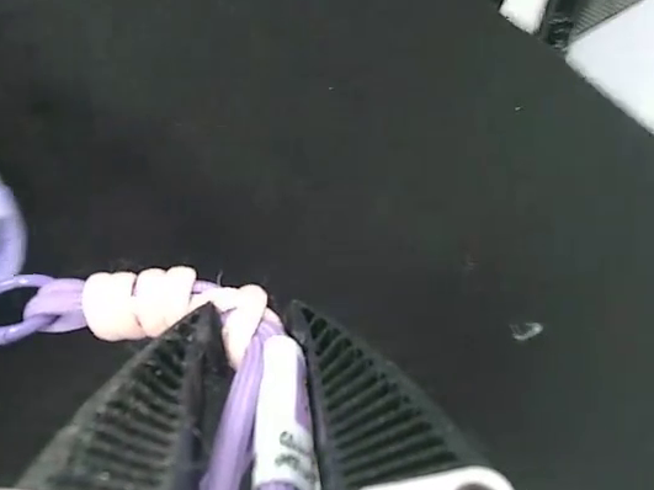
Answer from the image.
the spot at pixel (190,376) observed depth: 10.7 cm.
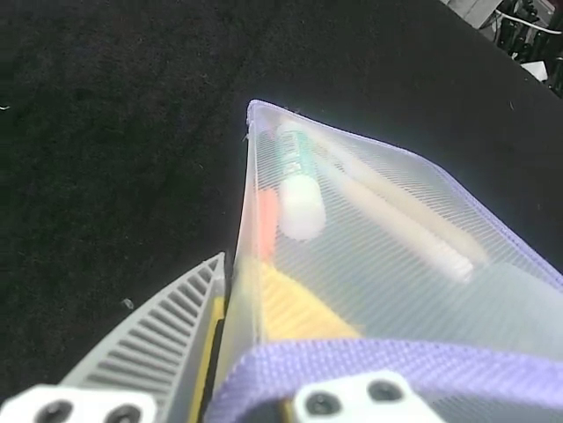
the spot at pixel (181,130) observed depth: 24.2 cm.
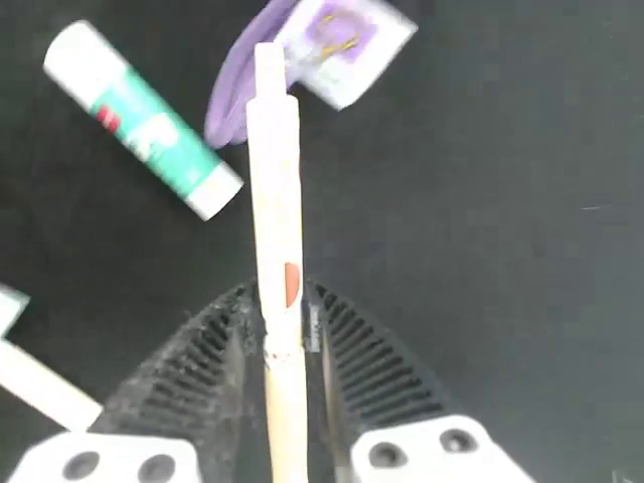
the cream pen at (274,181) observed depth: 11.0 cm.
